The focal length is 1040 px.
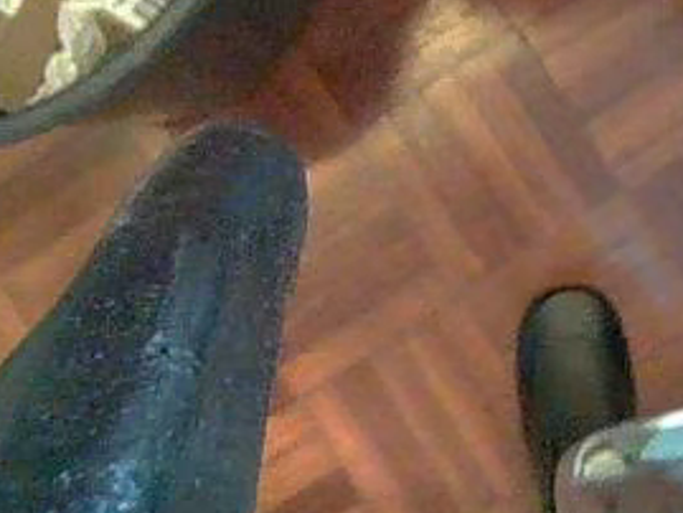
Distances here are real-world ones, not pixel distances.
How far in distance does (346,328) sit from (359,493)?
4.13 inches

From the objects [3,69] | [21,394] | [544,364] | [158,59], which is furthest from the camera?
[544,364]

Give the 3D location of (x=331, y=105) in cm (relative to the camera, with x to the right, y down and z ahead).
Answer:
(-0.7, -9.8, 65.9)

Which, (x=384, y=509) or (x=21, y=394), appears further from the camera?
(x=384, y=509)

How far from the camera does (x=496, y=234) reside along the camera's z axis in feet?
2.13

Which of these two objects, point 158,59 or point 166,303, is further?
point 158,59

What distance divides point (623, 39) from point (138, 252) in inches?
23.50

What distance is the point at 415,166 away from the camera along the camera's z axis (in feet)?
2.15

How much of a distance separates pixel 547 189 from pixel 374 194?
0.11 metres

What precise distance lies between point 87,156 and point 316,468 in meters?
0.25

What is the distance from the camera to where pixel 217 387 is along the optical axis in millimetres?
71

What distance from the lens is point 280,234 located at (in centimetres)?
9.1

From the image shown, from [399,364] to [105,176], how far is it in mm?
227

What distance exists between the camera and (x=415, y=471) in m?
0.67

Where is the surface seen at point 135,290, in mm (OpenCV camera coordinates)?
(-13, 2, 71)

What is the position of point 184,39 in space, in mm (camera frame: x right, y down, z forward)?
(-60, -84, 397)

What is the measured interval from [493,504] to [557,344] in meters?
0.12

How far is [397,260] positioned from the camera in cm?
66.2

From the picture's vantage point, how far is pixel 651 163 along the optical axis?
24.74 inches

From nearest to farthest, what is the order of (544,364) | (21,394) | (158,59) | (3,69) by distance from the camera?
(21,394)
(158,59)
(3,69)
(544,364)

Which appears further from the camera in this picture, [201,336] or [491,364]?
[491,364]

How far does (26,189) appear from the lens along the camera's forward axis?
2.293 feet

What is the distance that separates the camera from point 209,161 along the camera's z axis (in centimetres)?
9.1
